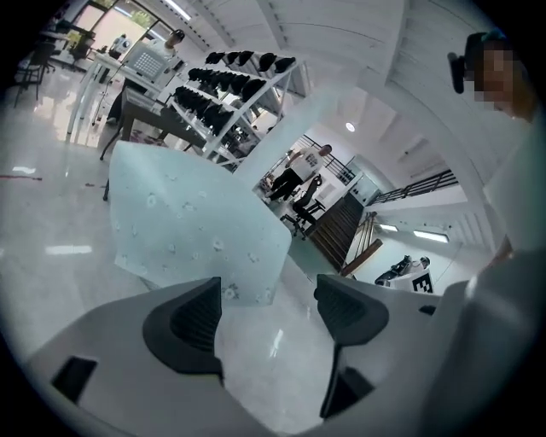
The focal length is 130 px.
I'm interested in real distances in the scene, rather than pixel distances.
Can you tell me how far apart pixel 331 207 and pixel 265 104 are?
252.4 centimetres

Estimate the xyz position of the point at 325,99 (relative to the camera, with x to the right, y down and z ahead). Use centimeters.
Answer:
(64.0, -137.7, 115.9)

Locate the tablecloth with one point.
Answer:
[197,223]

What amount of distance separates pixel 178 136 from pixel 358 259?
3.686 m

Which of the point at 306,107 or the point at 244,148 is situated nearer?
the point at 306,107

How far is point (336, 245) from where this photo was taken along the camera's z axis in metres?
3.367

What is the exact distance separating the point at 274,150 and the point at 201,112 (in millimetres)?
939

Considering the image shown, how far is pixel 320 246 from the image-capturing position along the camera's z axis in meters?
3.156

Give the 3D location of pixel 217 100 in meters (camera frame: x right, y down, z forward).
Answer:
(-0.598, -1.261, 1.071)

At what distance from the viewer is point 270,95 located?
110.3cm

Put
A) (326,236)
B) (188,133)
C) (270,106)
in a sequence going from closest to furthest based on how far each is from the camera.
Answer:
(188,133), (270,106), (326,236)

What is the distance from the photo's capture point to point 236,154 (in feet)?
9.017

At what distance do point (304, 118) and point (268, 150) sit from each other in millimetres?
571

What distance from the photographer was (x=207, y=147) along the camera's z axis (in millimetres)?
1065

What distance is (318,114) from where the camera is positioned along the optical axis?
1.263 metres

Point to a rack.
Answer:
[231, 95]

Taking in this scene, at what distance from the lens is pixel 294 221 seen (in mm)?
2528

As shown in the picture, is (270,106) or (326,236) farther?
(326,236)

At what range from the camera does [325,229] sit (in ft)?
11.801
